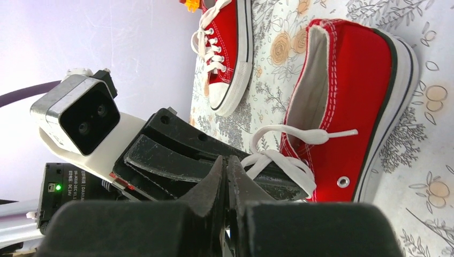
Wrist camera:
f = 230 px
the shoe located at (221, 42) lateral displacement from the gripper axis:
1.2 centimeters left
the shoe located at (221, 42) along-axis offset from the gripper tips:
24.8 centimeters
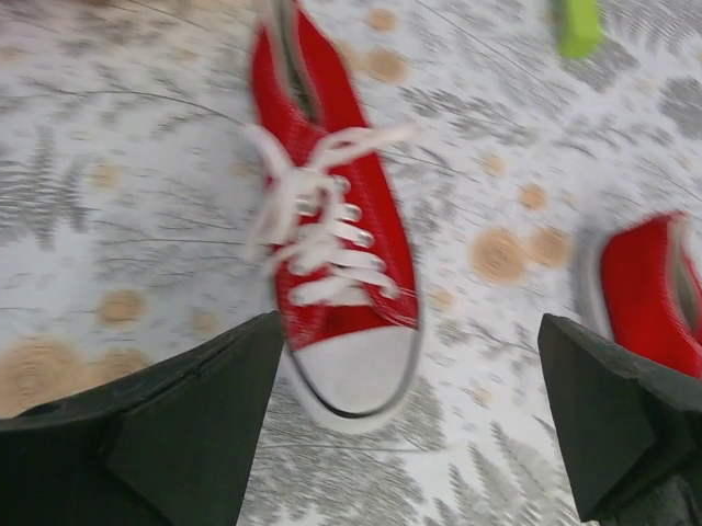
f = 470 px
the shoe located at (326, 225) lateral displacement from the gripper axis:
4.4 centimeters left
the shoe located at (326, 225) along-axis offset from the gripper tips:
9.3 centimeters
